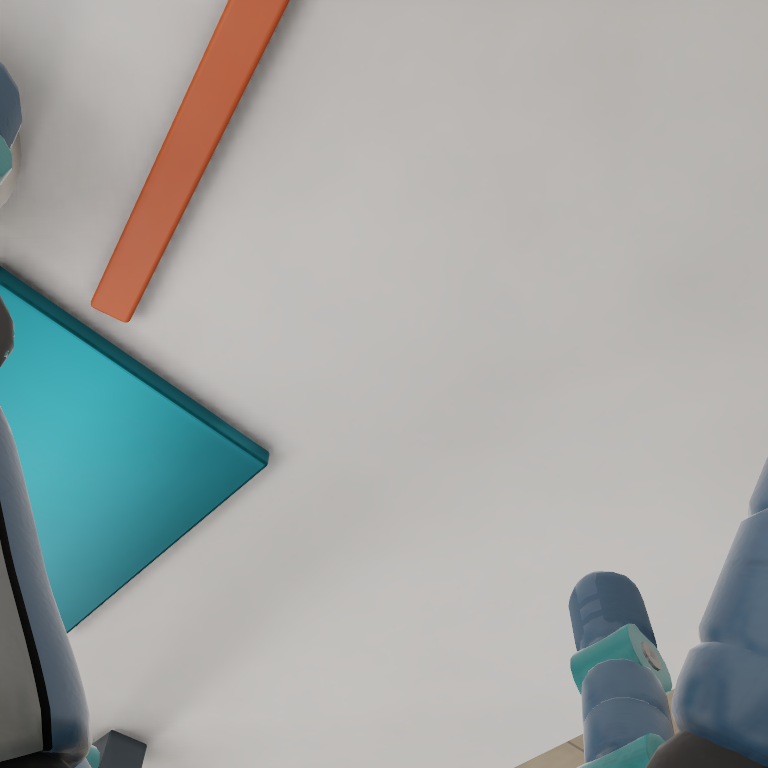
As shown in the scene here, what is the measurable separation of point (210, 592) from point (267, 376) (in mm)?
146

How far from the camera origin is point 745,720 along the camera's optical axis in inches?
1.71

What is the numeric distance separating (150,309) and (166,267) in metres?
0.02

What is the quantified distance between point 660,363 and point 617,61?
12.8 cm

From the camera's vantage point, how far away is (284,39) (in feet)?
0.76

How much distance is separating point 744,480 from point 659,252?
0.459 feet

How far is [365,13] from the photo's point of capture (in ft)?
0.75

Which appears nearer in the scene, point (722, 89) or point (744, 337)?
point (722, 89)

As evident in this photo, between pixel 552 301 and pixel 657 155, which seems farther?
pixel 552 301

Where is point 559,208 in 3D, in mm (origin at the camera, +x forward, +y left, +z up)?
(269, -66, 66)

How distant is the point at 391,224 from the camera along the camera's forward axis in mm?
270

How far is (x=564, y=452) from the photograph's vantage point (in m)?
0.34

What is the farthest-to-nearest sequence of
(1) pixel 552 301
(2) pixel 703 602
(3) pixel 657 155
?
(2) pixel 703 602
(1) pixel 552 301
(3) pixel 657 155

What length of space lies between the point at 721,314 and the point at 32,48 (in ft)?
0.90

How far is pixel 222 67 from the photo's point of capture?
0.23 m

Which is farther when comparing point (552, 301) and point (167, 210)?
point (552, 301)

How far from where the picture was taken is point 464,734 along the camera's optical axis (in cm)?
47.5

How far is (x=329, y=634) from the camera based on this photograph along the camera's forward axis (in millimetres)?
410

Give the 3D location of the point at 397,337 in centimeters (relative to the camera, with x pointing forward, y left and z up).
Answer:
(29.8, -0.6, 1.9)

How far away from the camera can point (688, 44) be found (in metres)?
0.24

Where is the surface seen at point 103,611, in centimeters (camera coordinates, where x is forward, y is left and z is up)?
(39.2, 15.4, -12.5)

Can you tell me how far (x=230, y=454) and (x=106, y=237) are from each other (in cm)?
10.6

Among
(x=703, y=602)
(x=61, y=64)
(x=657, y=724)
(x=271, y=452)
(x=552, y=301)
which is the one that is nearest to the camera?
(x=657, y=724)
